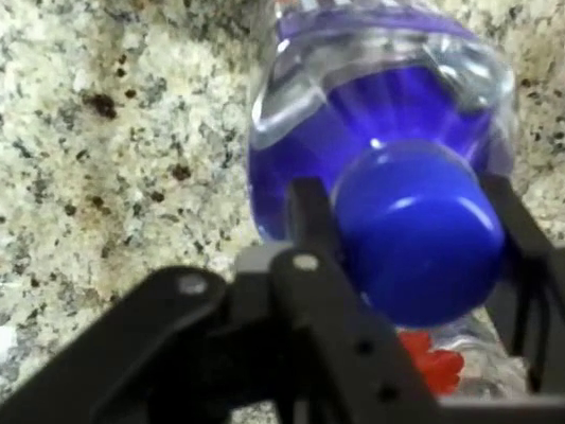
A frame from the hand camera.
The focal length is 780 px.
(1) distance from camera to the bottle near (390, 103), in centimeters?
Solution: Around 16.5cm.
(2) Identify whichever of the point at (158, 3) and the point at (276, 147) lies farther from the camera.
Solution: The point at (158, 3).
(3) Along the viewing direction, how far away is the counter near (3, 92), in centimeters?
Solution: Around 30.4cm.
